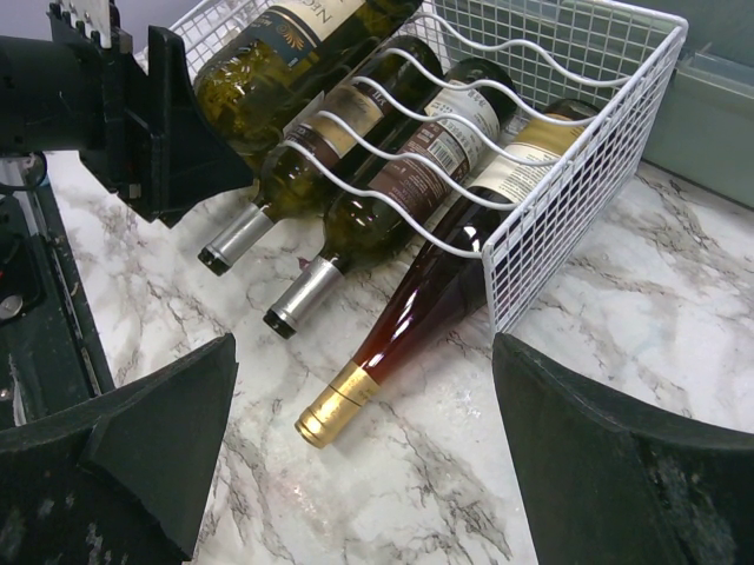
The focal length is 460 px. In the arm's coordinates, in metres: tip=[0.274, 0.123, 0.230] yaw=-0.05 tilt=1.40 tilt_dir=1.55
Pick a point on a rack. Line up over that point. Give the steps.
Rack: at (589, 177)
Going straight down, the gripper lands at: (434, 459)
Gap right in the image: about 0.122 m
Gap up in the image: about 0.149 m
Image right, in the arm's axes = (cos(yaw), sin(yaw)) = (cos(-0.05), sin(-0.05)) = (0.999, -0.050)
Image up, in the arm's axes = (-sin(yaw), cos(yaw)) = (0.050, 0.999)
Move = gap right * image right + gap up * image up = 0.122 * (0.999, -0.050) + 0.149 * (0.050, 0.999) = (0.129, 0.143) m
Goal = tip + move = (0.274, 0.123) + (0.129, 0.143) = (0.403, 0.266) m
Length of the move = sqrt(0.129^2 + 0.143^2) = 0.193 m
Already lined up (within 0.02 m)? 0.193 >= 0.02, so no
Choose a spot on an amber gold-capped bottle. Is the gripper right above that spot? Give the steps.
Amber gold-capped bottle: at (401, 318)
Going straight down, the gripper lands at: (434, 459)
Gap right in the image: about -0.012 m
Gap up in the image: about 0.088 m
Image right, in the arm's axes = (cos(yaw), sin(yaw)) = (cos(-0.05), sin(-0.05)) = (0.999, -0.050)
Image up, in the arm's axes = (-sin(yaw), cos(yaw)) = (0.050, 0.999)
Move = gap right * image right + gap up * image up = -0.012 * (0.999, -0.050) + 0.088 * (0.050, 0.999) = (-0.008, 0.089) m
Goal = tip + move = (0.274, 0.123) + (-0.008, 0.089) = (0.266, 0.212) m
Length of the move = sqrt((-0.008)^2 + 0.089^2) = 0.089 m
Lined up (within 0.02 m)? 0.089 >= 0.02, so no
